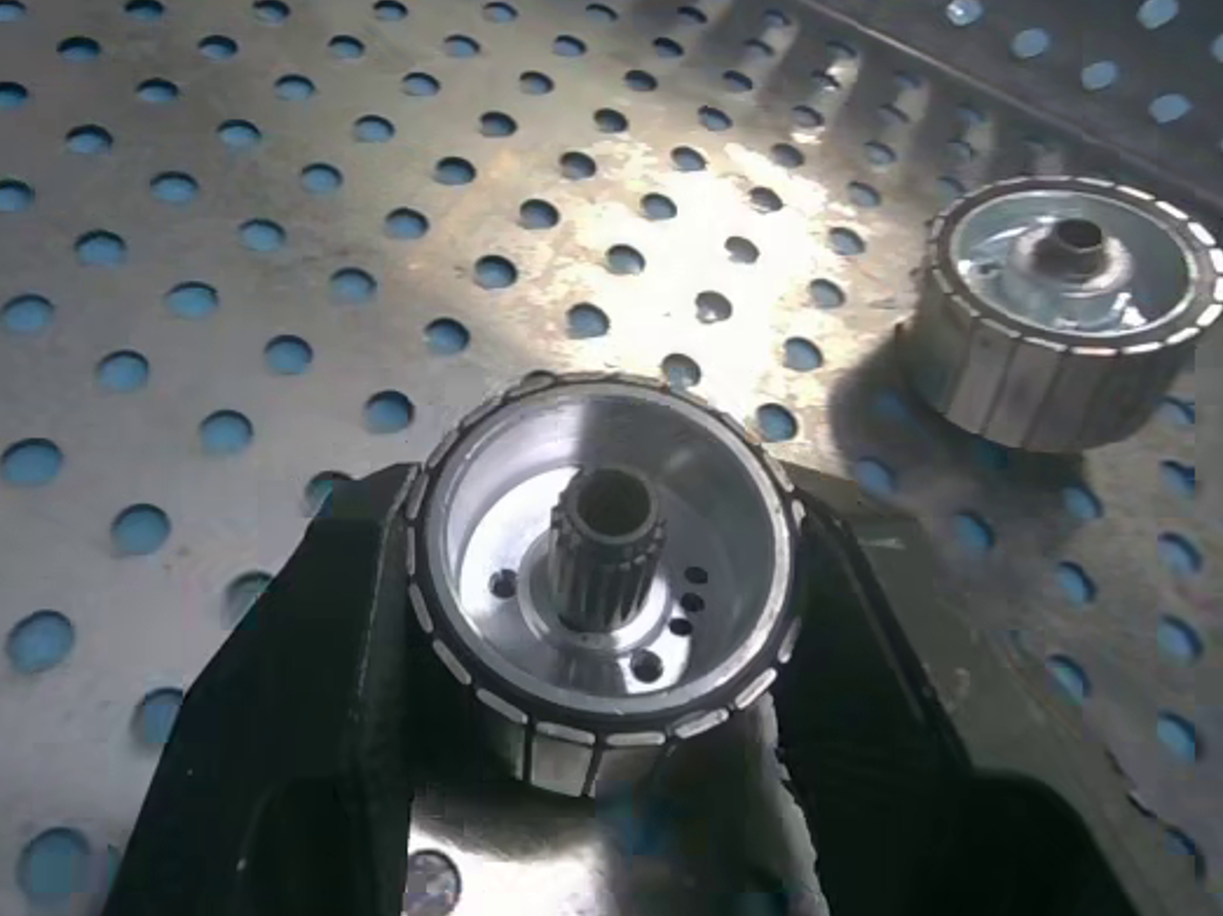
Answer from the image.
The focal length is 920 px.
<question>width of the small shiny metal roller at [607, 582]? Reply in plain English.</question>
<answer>About 39 mm across.</answer>
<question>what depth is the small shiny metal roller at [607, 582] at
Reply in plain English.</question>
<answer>Close to 86 mm.</answer>
